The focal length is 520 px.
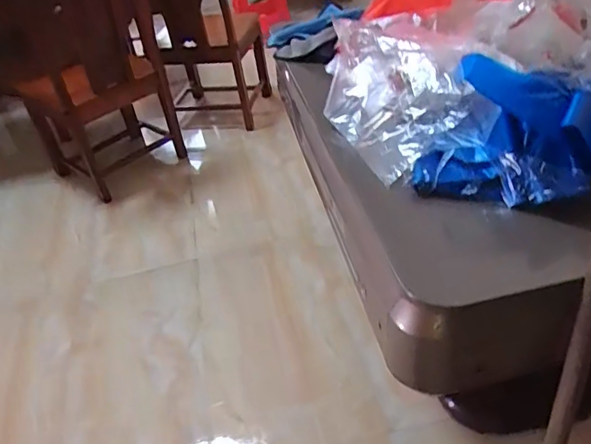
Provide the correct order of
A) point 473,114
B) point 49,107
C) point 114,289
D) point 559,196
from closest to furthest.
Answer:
point 559,196 → point 473,114 → point 114,289 → point 49,107

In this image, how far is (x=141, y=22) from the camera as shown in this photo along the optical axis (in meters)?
2.325

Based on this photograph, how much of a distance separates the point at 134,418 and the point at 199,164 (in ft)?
4.484

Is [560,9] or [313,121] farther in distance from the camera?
[313,121]

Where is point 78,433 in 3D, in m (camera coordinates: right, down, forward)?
(-0.552, 0.538, 1.342)

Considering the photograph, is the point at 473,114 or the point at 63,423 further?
the point at 63,423

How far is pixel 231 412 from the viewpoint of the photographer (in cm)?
133.8

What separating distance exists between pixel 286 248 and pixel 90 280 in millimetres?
672

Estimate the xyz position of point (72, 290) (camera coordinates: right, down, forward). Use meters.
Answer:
(-0.737, 0.228, 1.742)

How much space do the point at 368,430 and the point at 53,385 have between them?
87.3cm

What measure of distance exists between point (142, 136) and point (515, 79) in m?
2.015

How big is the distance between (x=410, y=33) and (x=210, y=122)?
1.848 meters

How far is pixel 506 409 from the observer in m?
1.155

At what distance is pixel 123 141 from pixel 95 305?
999 millimetres

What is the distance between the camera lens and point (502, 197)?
0.642 meters

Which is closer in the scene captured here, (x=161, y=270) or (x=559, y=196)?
(x=559, y=196)

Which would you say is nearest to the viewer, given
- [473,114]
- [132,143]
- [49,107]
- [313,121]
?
[473,114]

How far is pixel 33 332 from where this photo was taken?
1.612 m

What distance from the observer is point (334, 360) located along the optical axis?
4.567 feet

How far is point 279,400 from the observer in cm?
134.4

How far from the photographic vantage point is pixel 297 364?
1.392 metres

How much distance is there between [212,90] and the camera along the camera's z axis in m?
2.627

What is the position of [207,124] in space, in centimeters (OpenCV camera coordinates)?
(-44.2, -49.2, 260.4)
